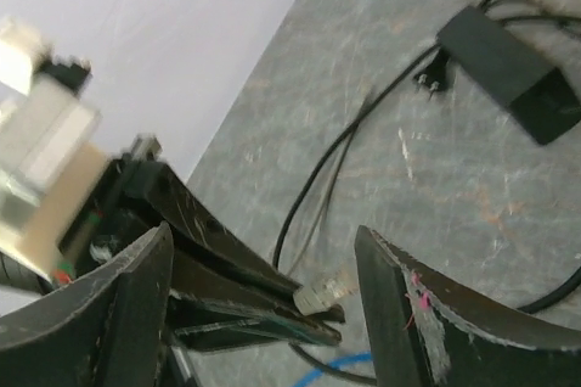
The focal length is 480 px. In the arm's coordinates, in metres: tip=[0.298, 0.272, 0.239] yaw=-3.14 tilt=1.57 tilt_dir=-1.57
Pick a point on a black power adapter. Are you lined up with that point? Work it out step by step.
Black power adapter: at (520, 79)
Going straight down, the gripper lands at: (548, 384)
Offset right in the image ~ 0.067 m, after correcting for the viewing angle (in raw pixels, the point is left of the landing spot)
Offset up in the image ~ 0.155 m
Image right, in the arm's axes = (cos(yaw), sin(yaw)) = (cos(-3.14), sin(-3.14)) = (-1.000, -0.002)
Image up, in the arm's axes = (-sin(yaw), cos(yaw)) = (0.002, -1.000)
Move = offset right * image right + offset up * image up = 0.067 * (-1.000, -0.002) + 0.155 * (0.002, -1.000) = (-0.067, -0.155) m
Target = tip + move = (0.298, 0.272) + (-0.067, -0.155) = (0.231, 0.117) m
Distance to move = sqrt((-0.067)**2 + (-0.155)**2) = 0.169 m
Lined up (within 0.02 m)? 0.169 >= 0.02, so no
